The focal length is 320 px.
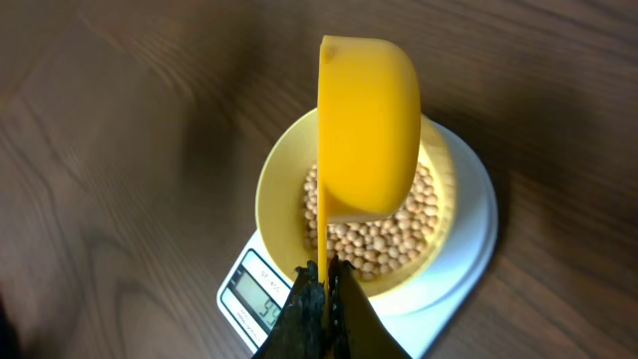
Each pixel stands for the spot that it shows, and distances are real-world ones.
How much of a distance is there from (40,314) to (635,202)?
0.595m

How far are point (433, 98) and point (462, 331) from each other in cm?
17.6

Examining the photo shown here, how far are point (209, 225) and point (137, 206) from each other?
12.1 cm

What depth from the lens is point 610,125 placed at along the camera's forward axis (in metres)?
0.209

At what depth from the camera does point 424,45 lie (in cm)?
28.7

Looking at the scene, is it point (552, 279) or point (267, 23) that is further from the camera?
point (267, 23)

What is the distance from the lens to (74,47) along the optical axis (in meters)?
0.603

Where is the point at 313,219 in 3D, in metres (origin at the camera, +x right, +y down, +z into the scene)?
(-0.002, 0.028, 0.219)

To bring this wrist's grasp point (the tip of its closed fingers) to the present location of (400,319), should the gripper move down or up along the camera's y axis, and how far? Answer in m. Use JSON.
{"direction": "down", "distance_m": 0.055}

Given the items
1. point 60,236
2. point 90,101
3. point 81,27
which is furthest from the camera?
point 81,27

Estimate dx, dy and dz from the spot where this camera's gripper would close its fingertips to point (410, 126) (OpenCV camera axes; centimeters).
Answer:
(2.8, -5.0, 0.2)

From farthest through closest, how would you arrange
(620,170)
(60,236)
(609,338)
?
(60,236), (620,170), (609,338)

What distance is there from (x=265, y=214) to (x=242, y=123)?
175 mm

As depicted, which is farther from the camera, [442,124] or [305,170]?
[442,124]

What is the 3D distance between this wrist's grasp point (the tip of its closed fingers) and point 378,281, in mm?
101

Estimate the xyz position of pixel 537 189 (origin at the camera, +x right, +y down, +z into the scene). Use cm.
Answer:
(14.9, 0.8, 21.5)

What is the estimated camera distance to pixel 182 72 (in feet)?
1.406

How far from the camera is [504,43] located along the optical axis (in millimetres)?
256

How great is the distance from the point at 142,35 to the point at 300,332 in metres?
0.579

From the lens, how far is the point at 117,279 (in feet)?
1.184

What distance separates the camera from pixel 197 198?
1.133 feet

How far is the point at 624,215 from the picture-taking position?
192 millimetres

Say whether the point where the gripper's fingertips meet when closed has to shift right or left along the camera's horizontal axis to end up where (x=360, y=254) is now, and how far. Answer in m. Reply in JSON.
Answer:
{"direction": "right", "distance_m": 0.028}

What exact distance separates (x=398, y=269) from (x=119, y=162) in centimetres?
39.9

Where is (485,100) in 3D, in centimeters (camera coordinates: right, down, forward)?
(13.1, -6.0, 24.8)

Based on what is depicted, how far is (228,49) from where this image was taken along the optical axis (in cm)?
40.2
